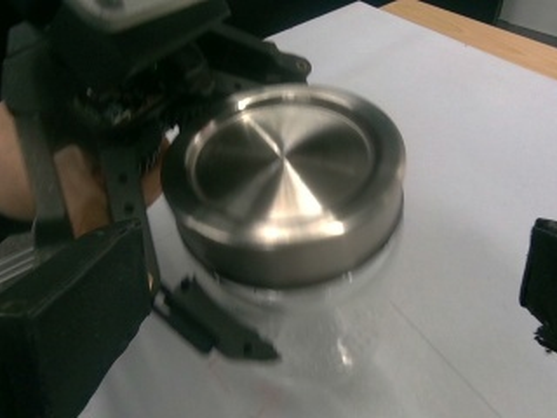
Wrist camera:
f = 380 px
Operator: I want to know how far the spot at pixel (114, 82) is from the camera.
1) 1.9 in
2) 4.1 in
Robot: 2
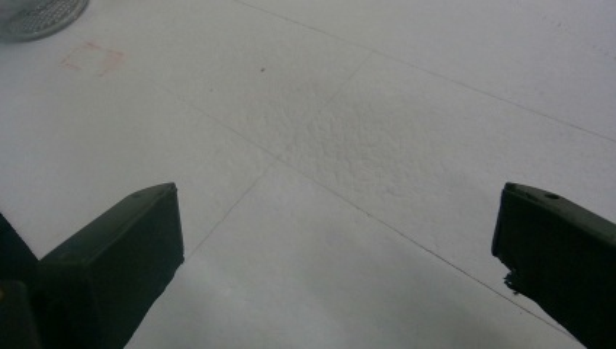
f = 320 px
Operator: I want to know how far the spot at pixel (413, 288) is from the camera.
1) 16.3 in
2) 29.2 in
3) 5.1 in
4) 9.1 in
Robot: 3
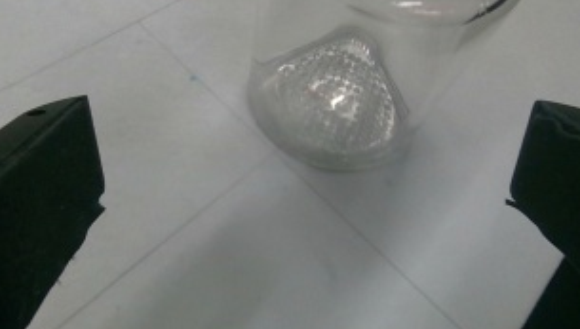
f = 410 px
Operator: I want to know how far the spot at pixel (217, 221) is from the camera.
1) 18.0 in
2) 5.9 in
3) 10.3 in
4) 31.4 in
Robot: 2
